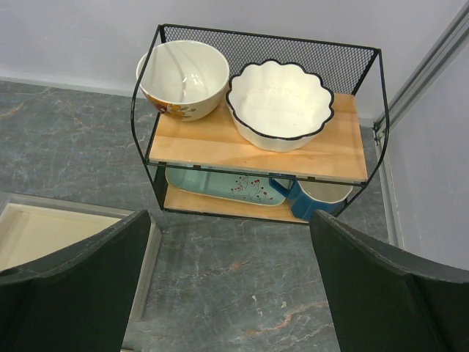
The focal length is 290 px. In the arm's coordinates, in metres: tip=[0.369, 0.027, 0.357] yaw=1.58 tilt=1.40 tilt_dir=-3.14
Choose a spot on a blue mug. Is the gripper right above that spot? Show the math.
Blue mug: at (306, 197)
Where the gripper would land: (221, 302)
Offset right in the picture ≈ 0.116 m
Offset up in the picture ≈ 0.122 m
Picture right, in the arm's axes = (cos(yaw), sin(yaw)) = (cos(1.58), sin(1.58)) = (-0.009, 1.000)
Picture up, in the arm's axes = (-sin(yaw), cos(yaw)) = (-1.000, -0.009)
Move = offset right × picture right + offset up × picture up = 0.116 × (-0.009, 1.000) + 0.122 × (-1.000, -0.009) = (-0.123, 0.115) m
Target = tip + move = (0.369, 0.027) + (-0.123, 0.115) = (0.246, 0.142) m
Distance to move = √((-0.123)² + 0.115²) = 0.168 m
Lined up (within 0.02 m)? 0.168 ≥ 0.02, so no
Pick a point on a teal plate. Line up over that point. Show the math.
Teal plate: at (239, 187)
Where the gripper would land: (221, 302)
Offset right in the picture ≈ 0.030 m
Offset up in the picture ≈ 0.188 m
Picture right, in the arm's axes = (cos(yaw), sin(yaw)) = (cos(1.58), sin(1.58)) = (-0.009, 1.000)
Picture up, in the arm's axes = (-sin(yaw), cos(yaw)) = (-1.000, -0.009)
Move = offset right × picture right + offset up × picture up = 0.030 × (-0.009, 1.000) + 0.188 × (-1.000, -0.009) = (-0.188, 0.028) m
Target = tip + move = (0.369, 0.027) + (-0.188, 0.028) = (0.181, 0.055) m
Distance to move = √((-0.188)² + 0.028²) = 0.190 m
Lined up before the move (within 0.02 m)? 0.190 ≥ 0.02, so no
